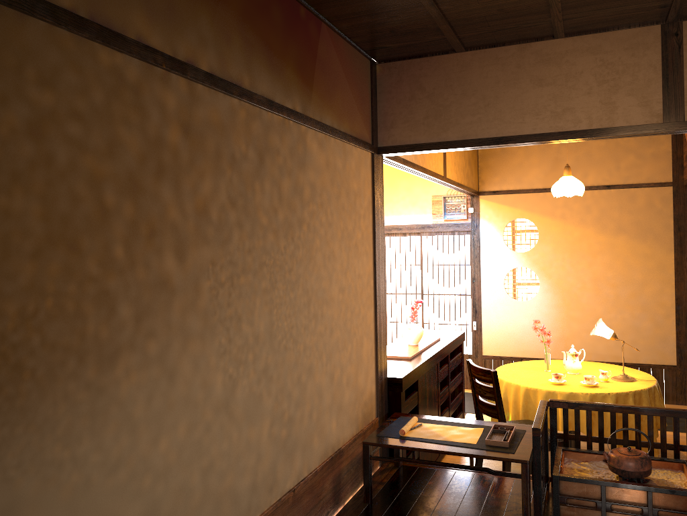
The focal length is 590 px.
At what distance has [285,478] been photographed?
8.71ft

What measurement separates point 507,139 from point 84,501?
2894 mm

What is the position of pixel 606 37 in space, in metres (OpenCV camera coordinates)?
(1.49, -1.15, 3.36)

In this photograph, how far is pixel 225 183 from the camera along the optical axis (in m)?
2.26

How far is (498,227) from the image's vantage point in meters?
7.39

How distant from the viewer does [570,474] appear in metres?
2.97

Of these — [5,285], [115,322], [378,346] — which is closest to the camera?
[5,285]

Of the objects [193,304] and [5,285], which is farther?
[193,304]

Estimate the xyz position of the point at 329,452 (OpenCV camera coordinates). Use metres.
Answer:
(-0.08, 1.10, 3.10)

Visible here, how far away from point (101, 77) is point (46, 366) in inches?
31.7

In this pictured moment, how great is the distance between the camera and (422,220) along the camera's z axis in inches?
305

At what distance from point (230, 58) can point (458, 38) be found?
5.44 feet

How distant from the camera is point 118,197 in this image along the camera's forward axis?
174 cm

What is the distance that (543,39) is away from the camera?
137 inches

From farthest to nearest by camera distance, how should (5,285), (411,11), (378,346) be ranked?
(378,346) > (411,11) > (5,285)

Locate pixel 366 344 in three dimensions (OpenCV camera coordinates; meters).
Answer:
(0.14, 0.64, 3.65)

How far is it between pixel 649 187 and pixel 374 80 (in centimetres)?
440

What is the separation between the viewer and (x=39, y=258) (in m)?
1.49

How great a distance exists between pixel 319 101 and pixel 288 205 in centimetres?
66

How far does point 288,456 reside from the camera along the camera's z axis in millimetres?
2689

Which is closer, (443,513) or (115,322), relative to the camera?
(115,322)

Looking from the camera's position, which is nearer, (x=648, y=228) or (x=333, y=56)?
(x=333, y=56)

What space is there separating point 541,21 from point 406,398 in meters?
2.54
